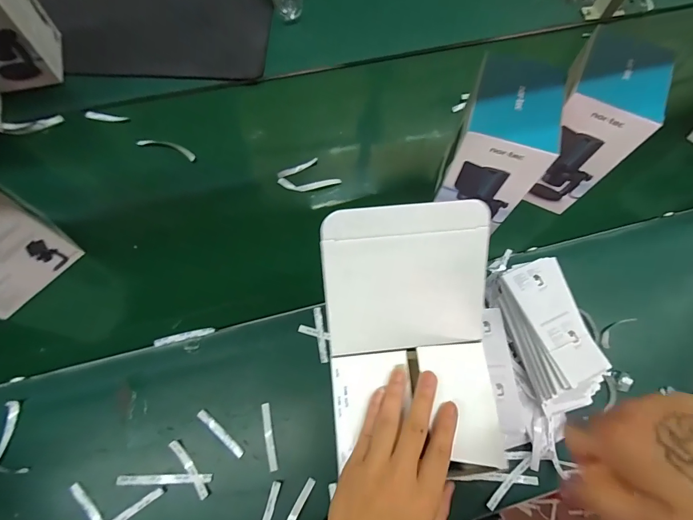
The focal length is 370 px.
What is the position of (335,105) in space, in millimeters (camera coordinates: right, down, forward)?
(-41, -635, 1550)

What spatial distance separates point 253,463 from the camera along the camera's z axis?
51.8cm

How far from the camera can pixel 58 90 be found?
30.36 inches

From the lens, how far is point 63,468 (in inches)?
20.10

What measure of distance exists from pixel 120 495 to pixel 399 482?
0.445m

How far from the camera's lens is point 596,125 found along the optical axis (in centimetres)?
51.5

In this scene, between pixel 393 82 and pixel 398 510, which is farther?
pixel 393 82

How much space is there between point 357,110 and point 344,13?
1.579 feet

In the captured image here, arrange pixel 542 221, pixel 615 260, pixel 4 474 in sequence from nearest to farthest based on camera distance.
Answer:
pixel 4 474 < pixel 615 260 < pixel 542 221

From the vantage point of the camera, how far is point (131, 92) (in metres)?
0.799

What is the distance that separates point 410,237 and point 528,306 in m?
0.318

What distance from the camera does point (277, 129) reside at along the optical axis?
1496mm

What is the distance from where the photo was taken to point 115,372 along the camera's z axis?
0.569 meters

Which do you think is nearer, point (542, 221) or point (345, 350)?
point (345, 350)

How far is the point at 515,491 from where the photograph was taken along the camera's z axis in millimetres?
510

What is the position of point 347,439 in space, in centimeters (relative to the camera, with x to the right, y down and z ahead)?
(0.2, 15.8, 32.2)

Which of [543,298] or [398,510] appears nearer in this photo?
[398,510]

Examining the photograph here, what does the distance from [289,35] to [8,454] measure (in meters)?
1.146

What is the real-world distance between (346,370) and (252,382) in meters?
0.287

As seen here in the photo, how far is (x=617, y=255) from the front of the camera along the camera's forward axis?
0.642m

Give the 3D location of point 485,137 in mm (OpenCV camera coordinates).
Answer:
(175, -153, 468)

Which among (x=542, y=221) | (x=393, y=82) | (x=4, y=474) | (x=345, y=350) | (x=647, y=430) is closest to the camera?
(x=647, y=430)

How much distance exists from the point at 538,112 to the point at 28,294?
2.605 ft
